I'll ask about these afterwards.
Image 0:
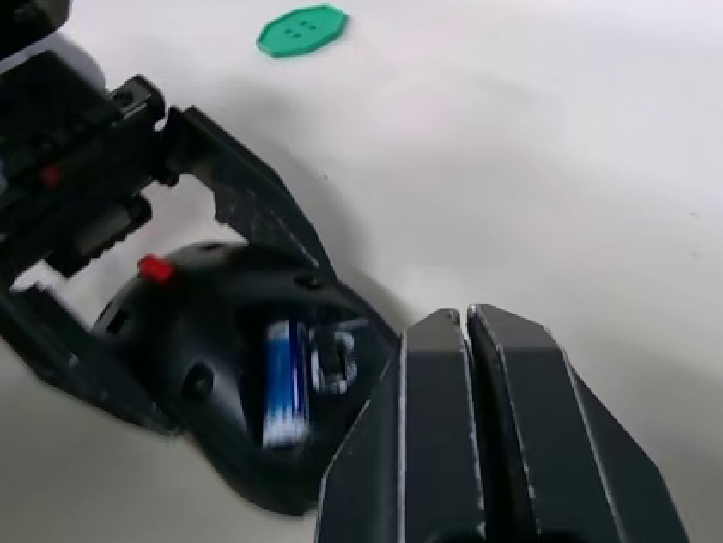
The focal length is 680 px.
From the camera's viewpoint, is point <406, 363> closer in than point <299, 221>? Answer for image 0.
Yes
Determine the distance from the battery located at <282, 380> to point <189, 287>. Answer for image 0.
About 43 millimeters.
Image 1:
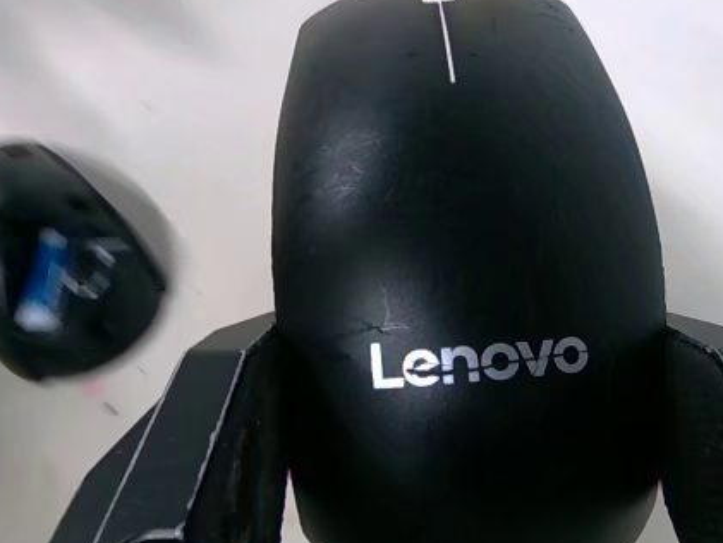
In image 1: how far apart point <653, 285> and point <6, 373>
Close to 208 millimeters.
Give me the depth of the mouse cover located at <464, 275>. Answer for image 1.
Roughly 79 millimeters from the viewpoint.
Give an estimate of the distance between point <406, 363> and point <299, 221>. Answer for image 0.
129 millimeters
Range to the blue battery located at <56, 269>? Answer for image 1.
It's 216 millimeters away.
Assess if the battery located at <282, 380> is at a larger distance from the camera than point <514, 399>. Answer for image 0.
Yes
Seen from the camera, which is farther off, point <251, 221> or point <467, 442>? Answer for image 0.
That's point <251, 221>.
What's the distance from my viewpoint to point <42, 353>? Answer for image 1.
Somewhere near 210 millimeters.
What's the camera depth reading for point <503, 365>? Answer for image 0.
Point <503, 365> sits about 73 millimeters away.
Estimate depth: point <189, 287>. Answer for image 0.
Its depth is about 187 millimeters.
